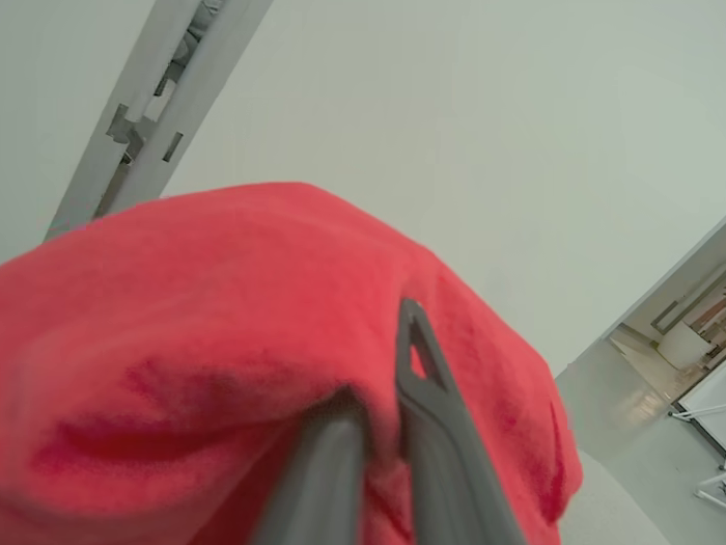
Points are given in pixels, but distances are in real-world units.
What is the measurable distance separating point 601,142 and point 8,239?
2.503ft

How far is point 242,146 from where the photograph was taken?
551 mm

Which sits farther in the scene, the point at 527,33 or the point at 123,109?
the point at 527,33

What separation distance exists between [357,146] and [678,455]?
325.2 centimetres

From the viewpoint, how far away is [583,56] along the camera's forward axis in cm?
63.1

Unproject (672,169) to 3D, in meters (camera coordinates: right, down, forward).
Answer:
(0.522, -0.173, 0.841)

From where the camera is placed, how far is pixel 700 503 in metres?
2.590

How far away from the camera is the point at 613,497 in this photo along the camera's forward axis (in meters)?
0.773

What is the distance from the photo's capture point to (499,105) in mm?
631

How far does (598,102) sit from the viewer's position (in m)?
0.686

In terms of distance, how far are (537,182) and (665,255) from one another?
44.9cm

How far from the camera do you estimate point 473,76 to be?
594mm

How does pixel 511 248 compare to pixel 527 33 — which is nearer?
pixel 527 33

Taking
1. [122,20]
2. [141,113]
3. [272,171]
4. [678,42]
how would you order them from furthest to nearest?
1. [678,42]
2. [272,171]
3. [141,113]
4. [122,20]

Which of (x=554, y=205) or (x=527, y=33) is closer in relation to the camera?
(x=527, y=33)

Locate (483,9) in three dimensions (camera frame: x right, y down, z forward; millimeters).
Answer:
(132, -286, 547)

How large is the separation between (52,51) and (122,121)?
0.083m

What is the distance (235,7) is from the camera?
1.535ft

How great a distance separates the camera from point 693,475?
282.2 cm

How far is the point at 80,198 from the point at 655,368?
4.385 metres

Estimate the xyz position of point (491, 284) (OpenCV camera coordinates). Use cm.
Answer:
(21.6, 2.2, 85.0)

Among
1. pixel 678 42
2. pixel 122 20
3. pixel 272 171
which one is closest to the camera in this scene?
pixel 122 20

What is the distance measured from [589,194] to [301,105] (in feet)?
1.646
